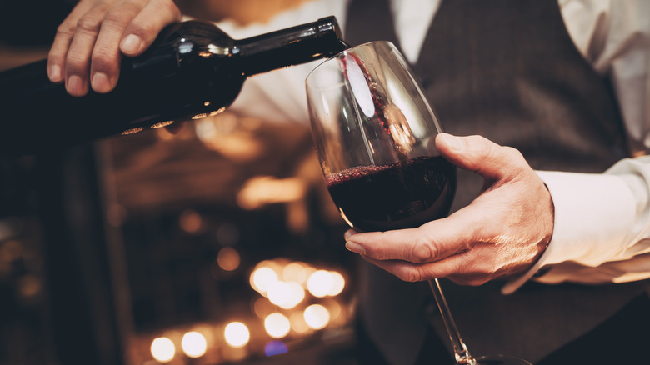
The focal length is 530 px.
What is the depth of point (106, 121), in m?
0.439
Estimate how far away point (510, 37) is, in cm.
50.5
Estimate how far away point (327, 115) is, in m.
0.365
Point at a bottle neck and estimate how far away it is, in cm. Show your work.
Pixel: (289, 47)
Endpoints: (237, 59), (340, 34)
Size in the image = √((340 - 237)² + (59 - 34)²) = 106 px
Physical size ≈ 8.0 cm
Depth = focal length × physical size / size in the image = 530 × 8.0 / 106 = 40.0 cm
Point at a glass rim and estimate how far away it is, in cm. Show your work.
Pixel: (346, 52)
Endpoints: (305, 77), (392, 42)
Size in the image = √((392 - 305)² + (77 - 42)²) = 94 px
Physical size ≈ 6.5 cm
Depth = focal length × physical size / size in the image = 530 × 6.5 / 94 = 36.6 cm
